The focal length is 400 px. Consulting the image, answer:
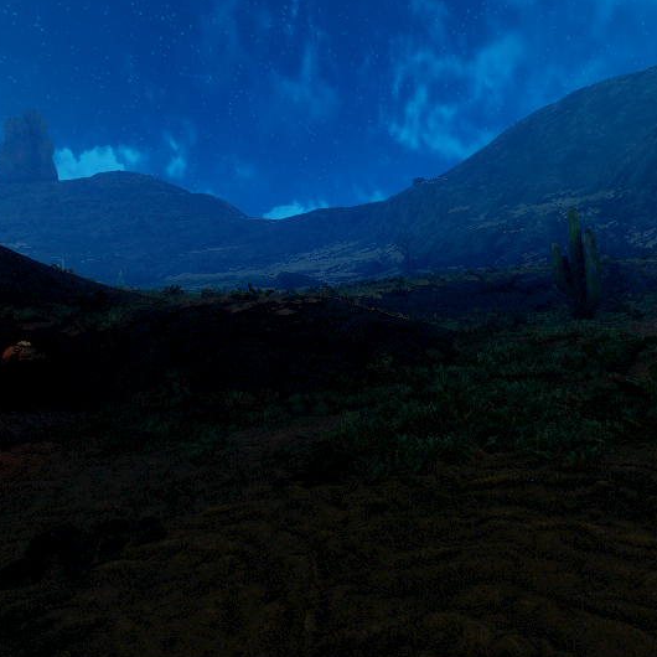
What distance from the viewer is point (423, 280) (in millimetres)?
23686

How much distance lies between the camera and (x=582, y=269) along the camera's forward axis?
14.4 m

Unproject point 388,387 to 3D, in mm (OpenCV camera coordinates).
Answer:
(1008, 962, 6644)

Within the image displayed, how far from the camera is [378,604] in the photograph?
148 cm

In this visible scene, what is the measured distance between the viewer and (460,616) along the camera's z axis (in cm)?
135

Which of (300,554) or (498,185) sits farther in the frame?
(498,185)

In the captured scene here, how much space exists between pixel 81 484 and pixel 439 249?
59.4 metres

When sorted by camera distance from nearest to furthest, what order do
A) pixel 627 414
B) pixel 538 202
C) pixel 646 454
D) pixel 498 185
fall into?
pixel 646 454
pixel 627 414
pixel 538 202
pixel 498 185

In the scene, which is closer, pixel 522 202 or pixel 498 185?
pixel 522 202

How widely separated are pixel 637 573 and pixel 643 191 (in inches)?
2163

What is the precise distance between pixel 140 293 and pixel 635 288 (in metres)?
22.7

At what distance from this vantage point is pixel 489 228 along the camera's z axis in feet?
174

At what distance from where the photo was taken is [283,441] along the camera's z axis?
4350 mm

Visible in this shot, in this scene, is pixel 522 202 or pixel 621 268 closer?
pixel 621 268

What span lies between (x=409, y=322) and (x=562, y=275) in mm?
8177

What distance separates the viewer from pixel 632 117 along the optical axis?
198 feet

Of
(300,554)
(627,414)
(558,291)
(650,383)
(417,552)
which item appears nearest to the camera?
(417,552)

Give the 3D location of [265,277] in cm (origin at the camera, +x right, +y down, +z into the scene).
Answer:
(-978, -825, 6222)

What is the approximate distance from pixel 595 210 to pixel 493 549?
54772mm

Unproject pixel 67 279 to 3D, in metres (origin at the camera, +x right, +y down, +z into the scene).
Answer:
(-7.96, -1.52, 12.07)

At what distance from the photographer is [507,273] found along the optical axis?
23940 millimetres

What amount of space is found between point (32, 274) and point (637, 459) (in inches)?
525

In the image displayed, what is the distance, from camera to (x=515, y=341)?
911 centimetres
